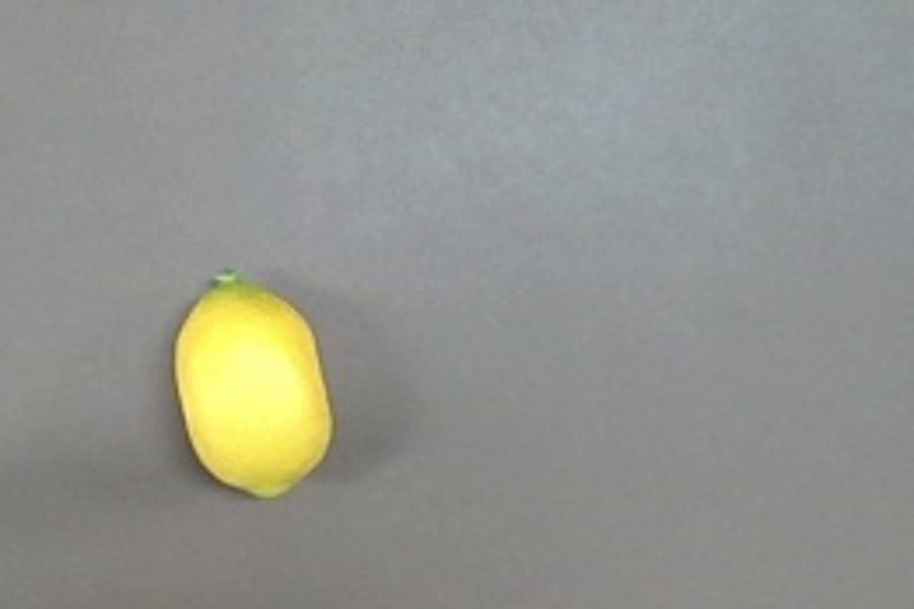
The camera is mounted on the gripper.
Query: If you covered the left half of this photo with your hand, would most of the lemon still be visible?
a: no b: yes
Result: a: no
Query: Is the lemon neither right of the centre nor in the exact middle of the photo?
a: no b: yes
Result: b: yes
